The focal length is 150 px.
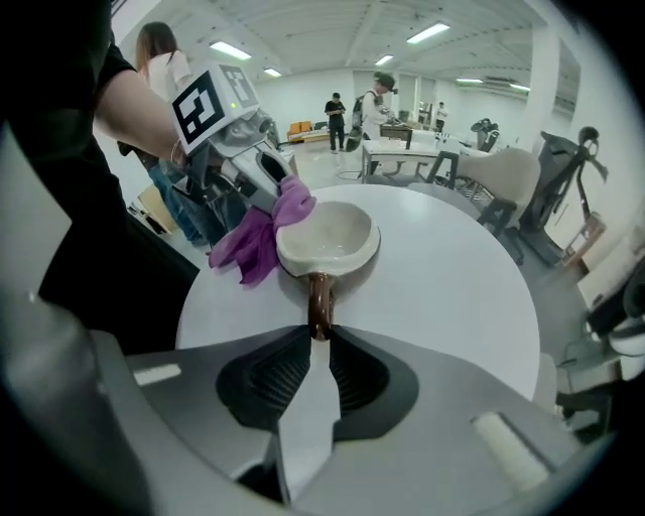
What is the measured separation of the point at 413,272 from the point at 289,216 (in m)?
0.16

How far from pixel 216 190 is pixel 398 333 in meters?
0.27

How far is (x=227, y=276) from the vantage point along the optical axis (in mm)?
213

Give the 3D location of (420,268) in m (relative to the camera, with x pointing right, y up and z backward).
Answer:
(0.125, -0.023, -0.174)

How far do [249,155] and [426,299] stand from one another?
0.823ft

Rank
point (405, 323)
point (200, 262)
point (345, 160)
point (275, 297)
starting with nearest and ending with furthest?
point (405, 323)
point (275, 297)
point (200, 262)
point (345, 160)

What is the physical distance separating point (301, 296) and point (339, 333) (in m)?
0.09

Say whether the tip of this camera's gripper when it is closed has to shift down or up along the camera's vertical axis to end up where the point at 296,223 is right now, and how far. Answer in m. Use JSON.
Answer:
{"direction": "up", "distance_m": 0.083}

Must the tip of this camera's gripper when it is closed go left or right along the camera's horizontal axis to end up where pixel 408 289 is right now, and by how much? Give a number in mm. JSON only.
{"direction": "right", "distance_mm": 106}

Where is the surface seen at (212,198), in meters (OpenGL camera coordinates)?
(-0.146, 0.069, -0.169)

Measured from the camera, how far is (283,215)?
0.16 metres

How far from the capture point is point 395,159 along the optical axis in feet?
3.89

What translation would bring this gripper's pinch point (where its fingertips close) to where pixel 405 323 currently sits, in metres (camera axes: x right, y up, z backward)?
(0.092, -0.022, -0.030)

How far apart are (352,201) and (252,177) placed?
0.20 m

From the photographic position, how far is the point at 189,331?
0.509 feet

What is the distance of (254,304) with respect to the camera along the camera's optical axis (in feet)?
0.58

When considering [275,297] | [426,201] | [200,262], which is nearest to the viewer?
[275,297]

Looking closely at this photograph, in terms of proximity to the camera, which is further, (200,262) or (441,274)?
(200,262)

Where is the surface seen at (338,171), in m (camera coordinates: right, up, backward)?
(0.277, 1.409, -2.552)

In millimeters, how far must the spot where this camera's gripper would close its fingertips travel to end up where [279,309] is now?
77

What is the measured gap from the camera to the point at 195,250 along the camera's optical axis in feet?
4.62

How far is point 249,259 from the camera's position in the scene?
0.20 metres

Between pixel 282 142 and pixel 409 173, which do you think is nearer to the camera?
pixel 409 173

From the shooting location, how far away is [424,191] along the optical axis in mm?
672

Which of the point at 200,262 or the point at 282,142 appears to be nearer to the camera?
the point at 200,262

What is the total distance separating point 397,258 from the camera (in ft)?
0.62

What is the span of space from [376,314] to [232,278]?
0.669 feet
